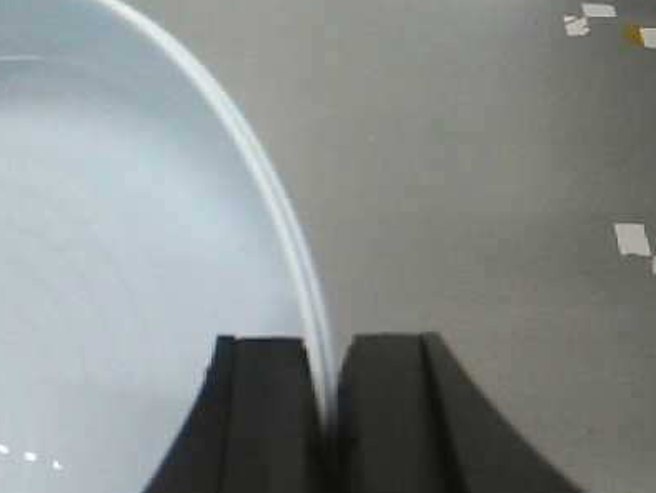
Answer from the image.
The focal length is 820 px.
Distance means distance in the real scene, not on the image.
Can you measure the point at x=418, y=89 to the point at x=340, y=220?
0.35 m
So how far away from us is the point at x=462, y=199 in this picture?
1.43 m
The point at x=535, y=60 and the point at x=238, y=244: distance?
1.57 m
Which is nearer in depth, the point at x=238, y=244 or the point at x=620, y=480?
The point at x=238, y=244
Give me the direct distance from the point at x=620, y=480 to the point at x=120, y=257.
1.12 m
